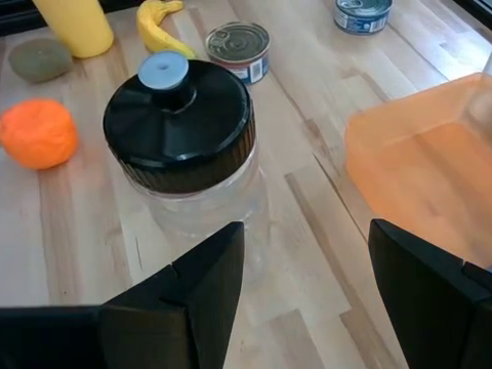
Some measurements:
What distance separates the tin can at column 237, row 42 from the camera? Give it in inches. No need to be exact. About 17 inches
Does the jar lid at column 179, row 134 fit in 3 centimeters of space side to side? No
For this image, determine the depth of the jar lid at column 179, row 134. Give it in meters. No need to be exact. About 0.13 meters
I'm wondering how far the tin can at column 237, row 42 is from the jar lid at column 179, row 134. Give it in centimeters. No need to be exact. About 34 centimeters
